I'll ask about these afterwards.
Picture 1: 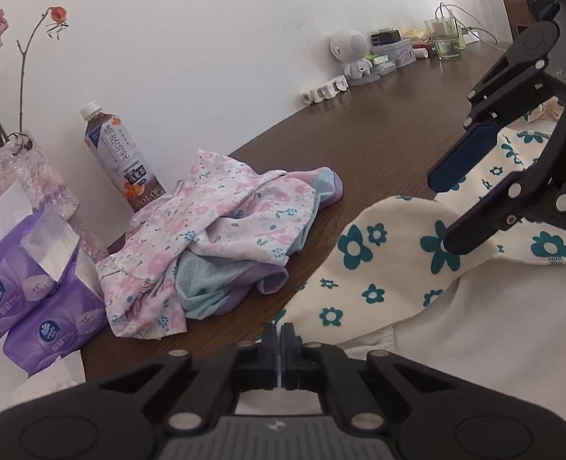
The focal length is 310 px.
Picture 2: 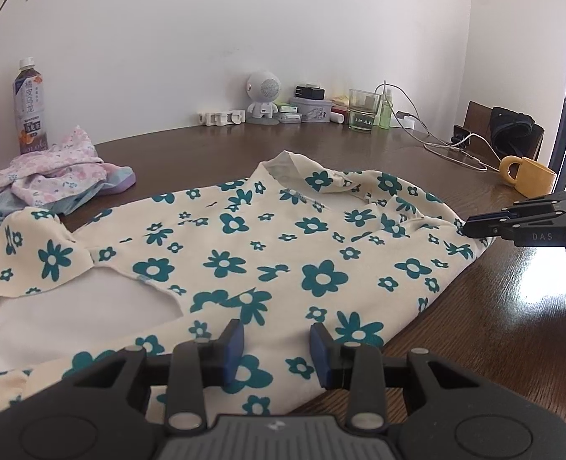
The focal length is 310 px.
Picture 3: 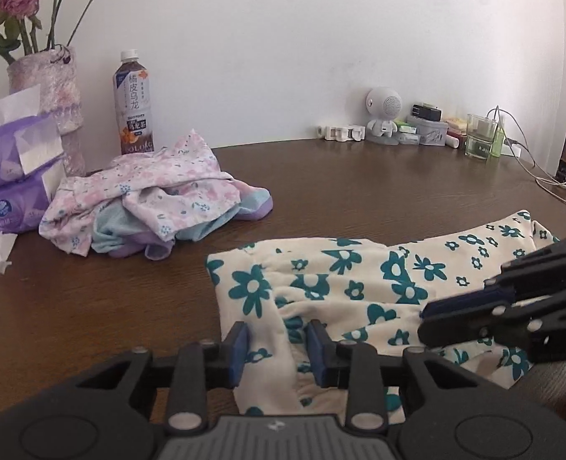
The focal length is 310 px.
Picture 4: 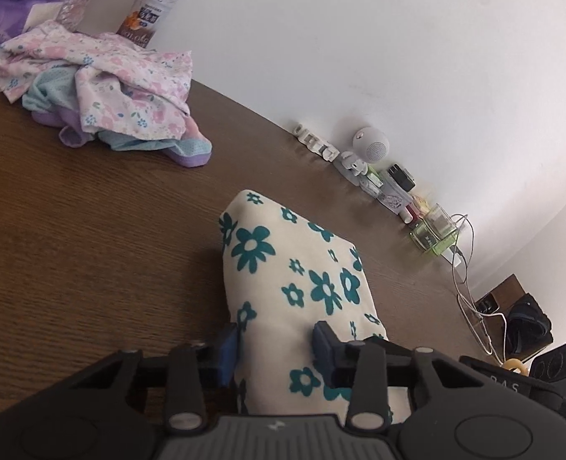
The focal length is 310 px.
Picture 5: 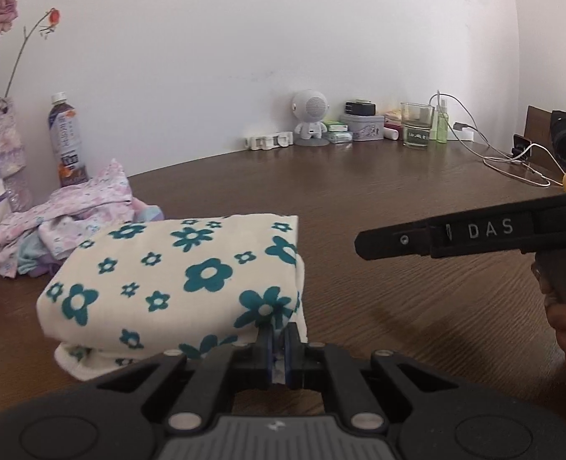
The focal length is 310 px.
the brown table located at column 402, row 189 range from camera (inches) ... 17.1
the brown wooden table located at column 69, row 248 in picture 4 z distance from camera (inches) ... 5.8
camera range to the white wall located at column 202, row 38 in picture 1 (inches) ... 18.7
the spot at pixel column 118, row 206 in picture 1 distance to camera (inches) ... 18.3
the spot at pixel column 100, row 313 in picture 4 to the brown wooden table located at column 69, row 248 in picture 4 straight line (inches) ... 1.8
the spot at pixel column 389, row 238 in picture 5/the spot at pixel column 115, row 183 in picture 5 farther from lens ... spot at pixel column 115, row 183 in picture 5
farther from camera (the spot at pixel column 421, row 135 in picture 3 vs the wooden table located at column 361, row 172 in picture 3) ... spot at pixel column 421, row 135 in picture 3
